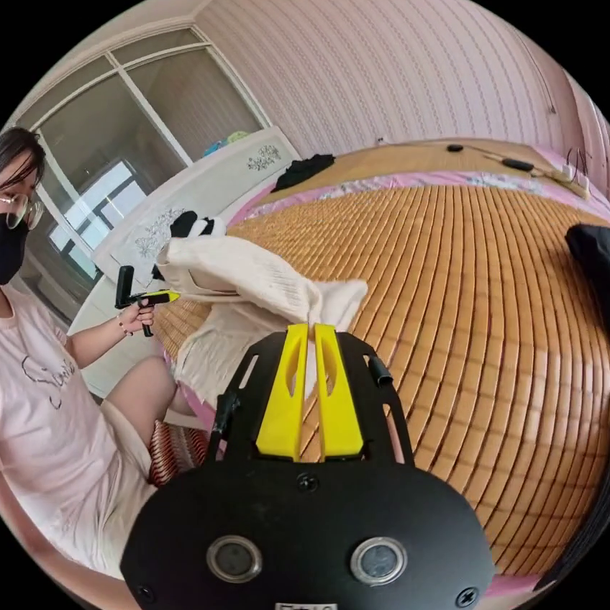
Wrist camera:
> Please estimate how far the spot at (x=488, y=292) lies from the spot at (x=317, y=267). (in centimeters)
approx. 41.9 centimeters
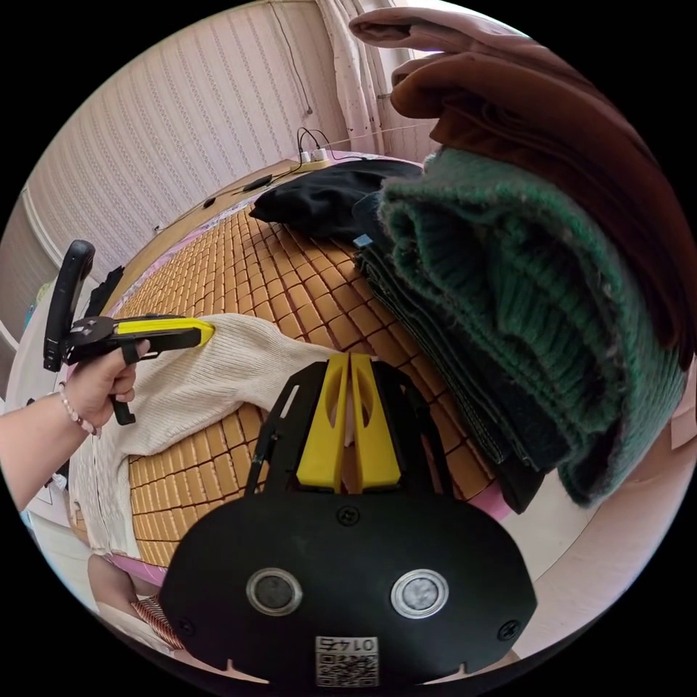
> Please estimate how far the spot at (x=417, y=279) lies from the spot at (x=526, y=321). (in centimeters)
approx. 7.1 centimeters
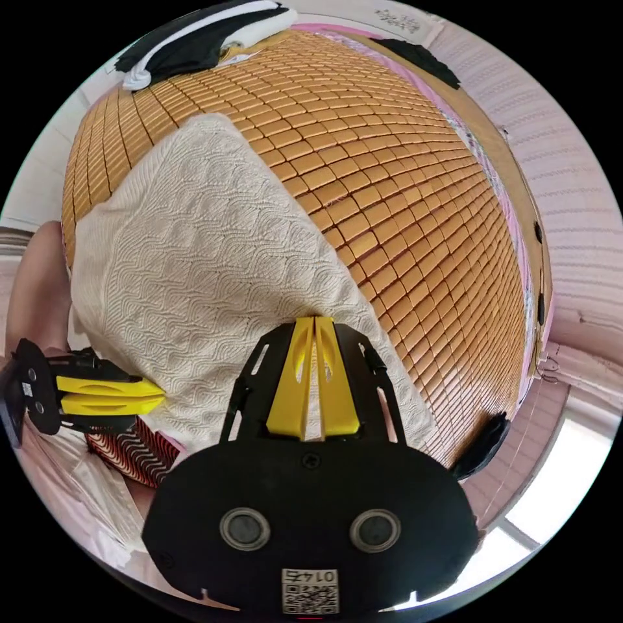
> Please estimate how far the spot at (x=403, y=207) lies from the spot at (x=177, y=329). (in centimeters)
approx. 33.7 centimeters
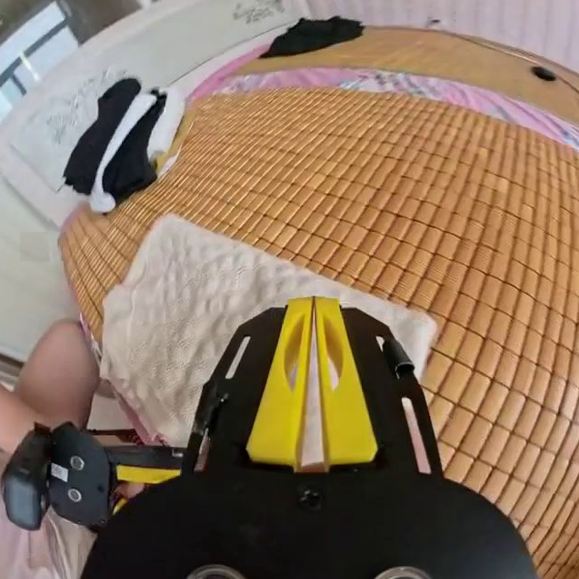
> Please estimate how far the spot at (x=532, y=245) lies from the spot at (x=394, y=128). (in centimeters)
approx. 39.7 centimeters
